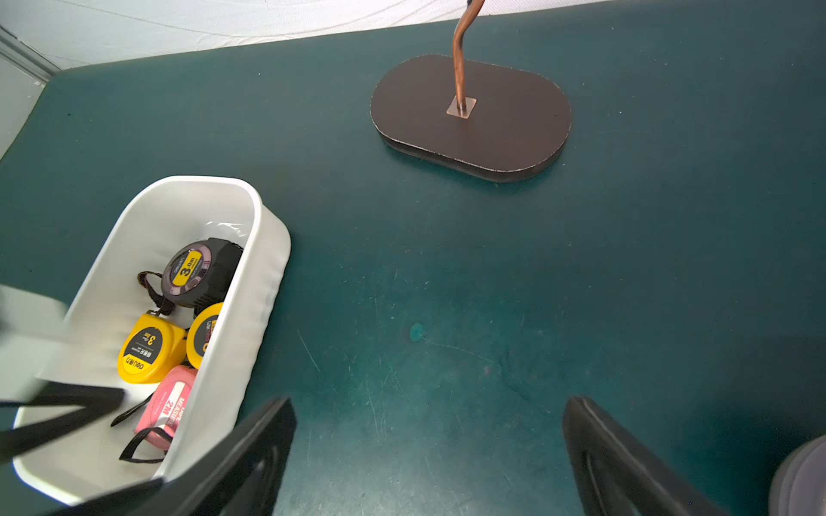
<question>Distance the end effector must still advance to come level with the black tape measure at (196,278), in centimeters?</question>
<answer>The black tape measure at (196,278) is 16.5 centimeters ahead.</answer>
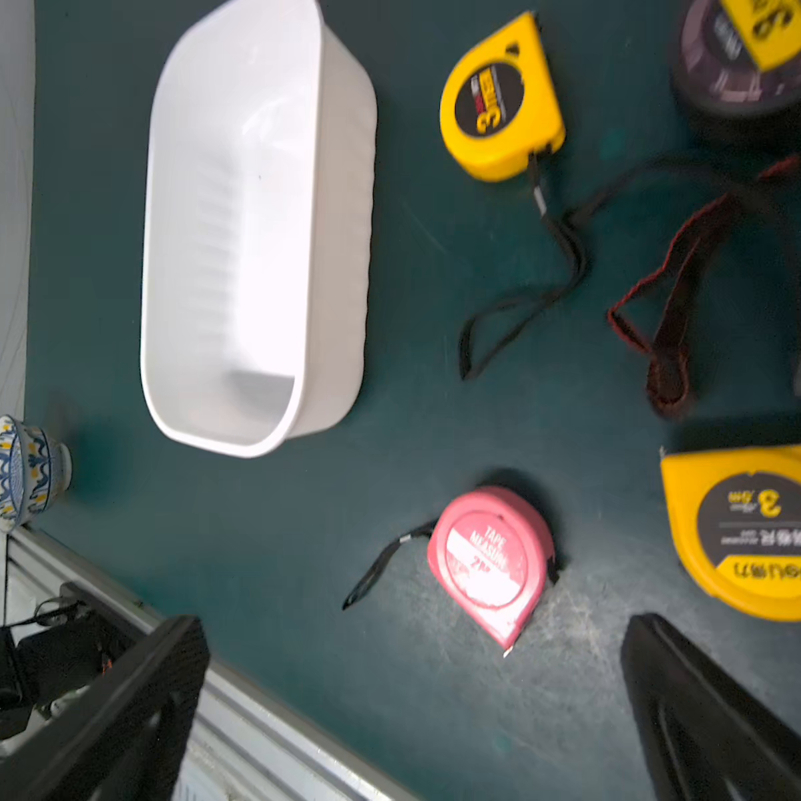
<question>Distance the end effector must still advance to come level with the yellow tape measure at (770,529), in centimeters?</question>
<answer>The yellow tape measure at (770,529) is 5.8 centimeters ahead.</answer>
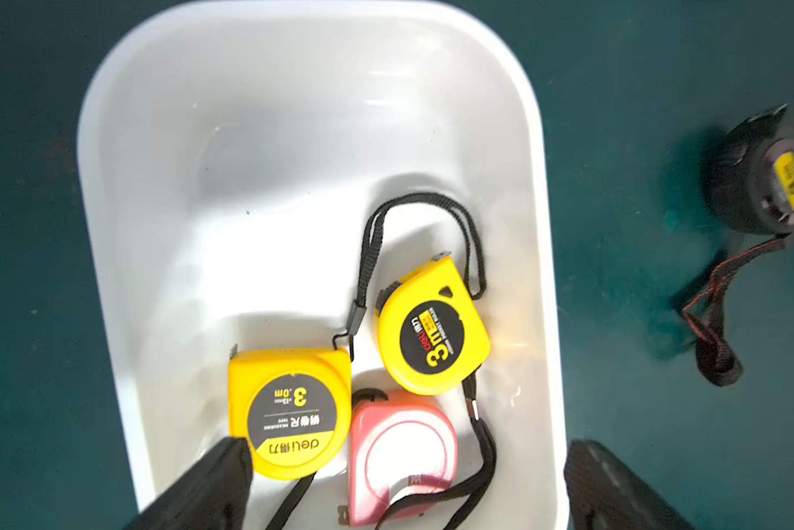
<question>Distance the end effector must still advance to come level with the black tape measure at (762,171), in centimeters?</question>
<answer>The black tape measure at (762,171) is 14.6 centimeters ahead.</answer>
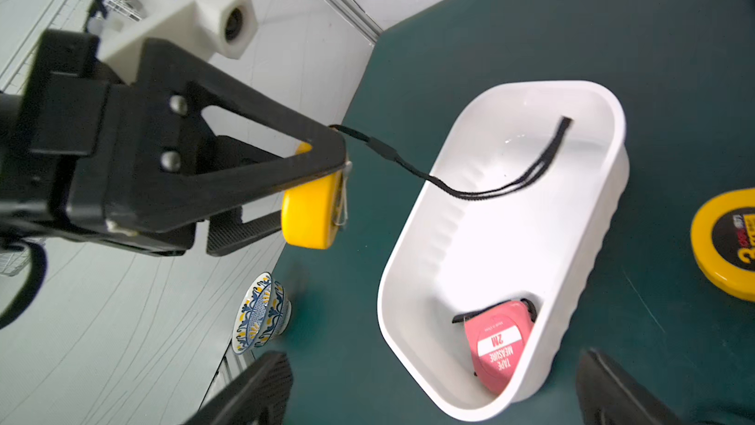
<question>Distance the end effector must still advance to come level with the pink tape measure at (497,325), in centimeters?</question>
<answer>The pink tape measure at (497,325) is 12.3 centimeters ahead.</answer>
